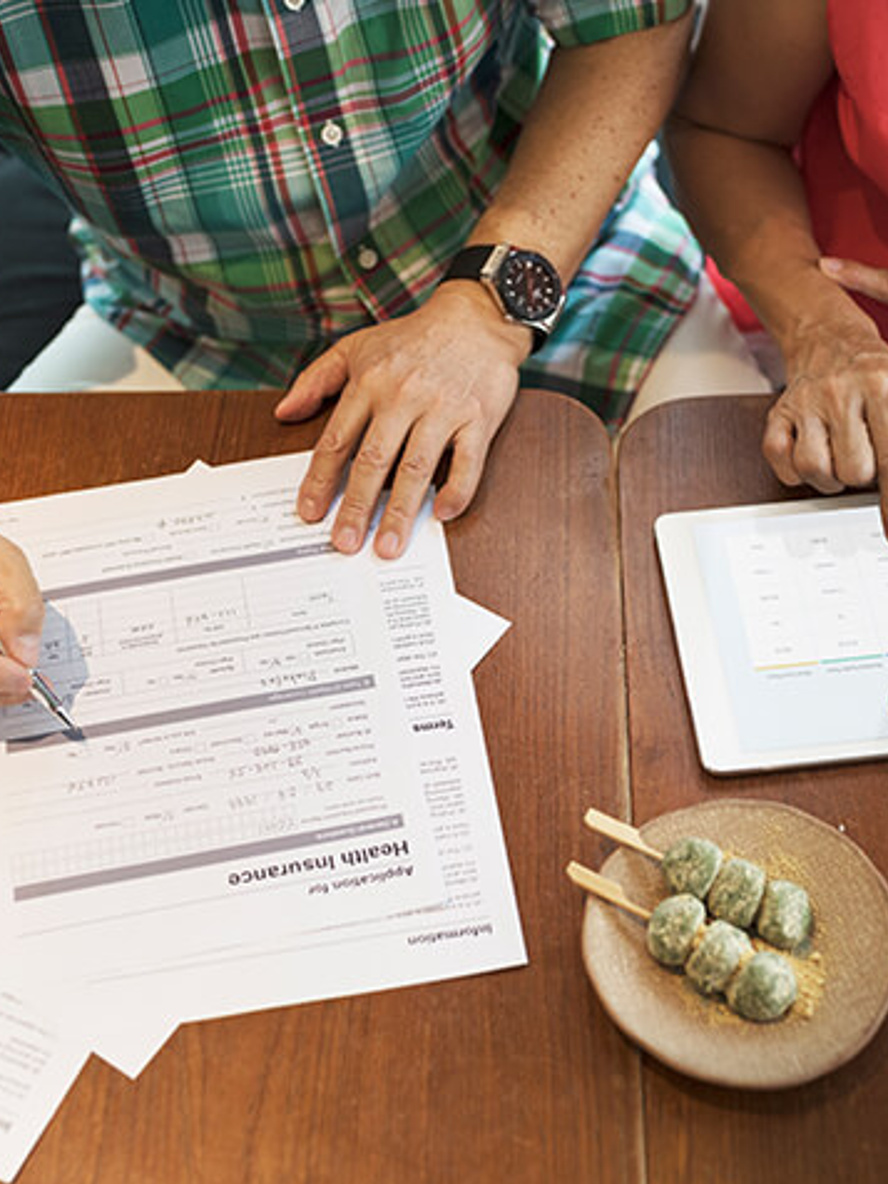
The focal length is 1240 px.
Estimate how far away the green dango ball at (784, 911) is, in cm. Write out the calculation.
Endpoints: (784, 879), (785, 951)
Real size ~ 4.4 cm
Apparent size = sqrt((785 - 784)**2 + (951 - 879)**2) = 72 px
Depth = focal length * real size / apparent size = 1240 * 4.4 / 72 = 75.8 cm
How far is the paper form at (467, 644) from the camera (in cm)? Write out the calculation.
Endpoints: (202, 463), (130, 1075)
Real size ~ 39.5 cm
Apparent size = sqrt((202 - 130)**2 + (1075 - 463)**2) = 616 px
Depth = focal length * real size / apparent size = 1240 * 39.5 / 616 = 79.5 cm
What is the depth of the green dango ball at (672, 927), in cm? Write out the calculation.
Endpoints: (690, 895), (657, 962)
Real size ~ 4.5 cm
Apparent size = sqrt((690 - 657)**2 + (962 - 895)**2) = 75 px
Depth = focal length * real size / apparent size = 1240 * 4.5 / 75 = 74.4 cm
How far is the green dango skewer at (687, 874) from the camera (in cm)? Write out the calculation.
Endpoints: (584, 815), (812, 930)
Real size ~ 15.8 cm
Apparent size = sqrt((812 - 584)**2 + (930 - 815)**2) = 255 px
Depth = focal length * real size / apparent size = 1240 * 15.8 / 255 = 76.8 cm
